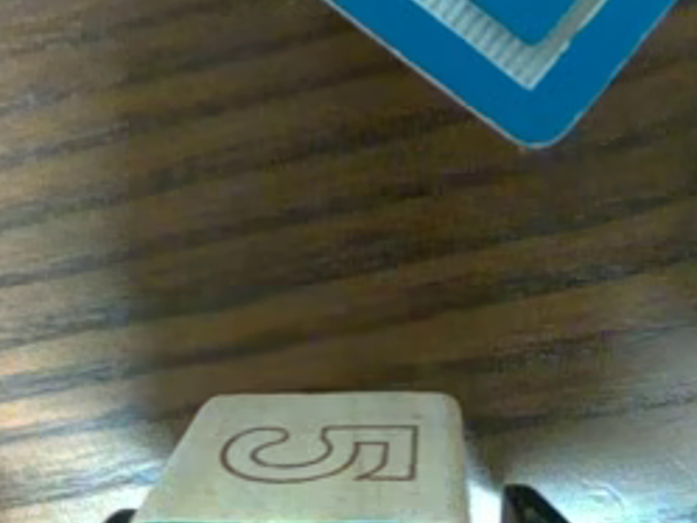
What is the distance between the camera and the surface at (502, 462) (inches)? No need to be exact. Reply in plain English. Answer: The distance between the lens and the surface at (502, 462) is 4in.
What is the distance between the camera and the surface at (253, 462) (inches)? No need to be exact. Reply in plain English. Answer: The distance between the lens and the surface at (253, 462) is 3in.
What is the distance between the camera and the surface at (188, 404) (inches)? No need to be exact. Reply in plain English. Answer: The distance between the lens and the surface at (188, 404) is 4in.
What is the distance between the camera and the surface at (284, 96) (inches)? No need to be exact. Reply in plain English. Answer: The distance between the lens and the surface at (284, 96) is 4in.
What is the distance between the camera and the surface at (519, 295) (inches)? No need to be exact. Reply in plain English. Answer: The distance between the lens and the surface at (519, 295) is 4in.
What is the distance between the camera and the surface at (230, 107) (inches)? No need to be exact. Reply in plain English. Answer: The distance between the lens and the surface at (230, 107) is 4in.
